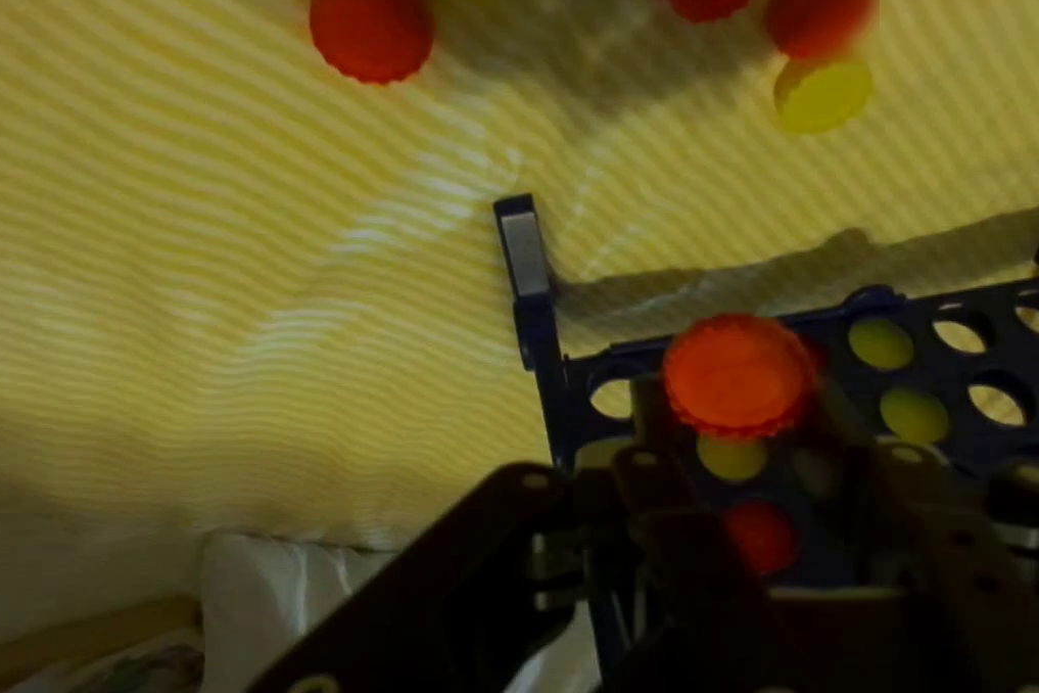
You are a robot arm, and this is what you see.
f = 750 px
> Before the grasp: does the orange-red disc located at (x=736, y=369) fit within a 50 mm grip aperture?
Yes
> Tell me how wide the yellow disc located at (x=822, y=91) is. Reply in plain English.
Probably around 33 mm.
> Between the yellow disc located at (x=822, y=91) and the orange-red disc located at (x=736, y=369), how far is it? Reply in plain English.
Best guess: 136 mm.
